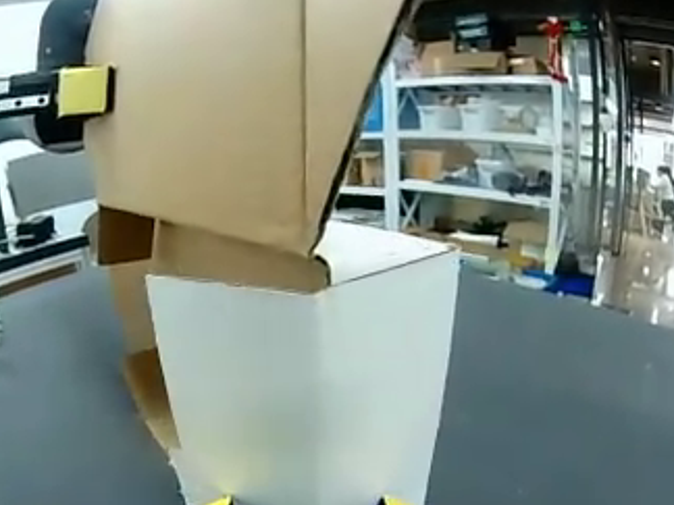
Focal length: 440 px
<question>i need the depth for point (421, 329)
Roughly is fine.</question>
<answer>0.09 meters</answer>
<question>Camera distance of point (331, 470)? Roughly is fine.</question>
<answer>0.08 meters</answer>
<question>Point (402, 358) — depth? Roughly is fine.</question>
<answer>0.09 meters</answer>
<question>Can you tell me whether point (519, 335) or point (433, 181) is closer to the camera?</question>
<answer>point (519, 335)</answer>
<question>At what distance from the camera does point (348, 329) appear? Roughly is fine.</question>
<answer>0.07 meters</answer>
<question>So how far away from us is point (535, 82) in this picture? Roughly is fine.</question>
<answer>2.16 meters</answer>
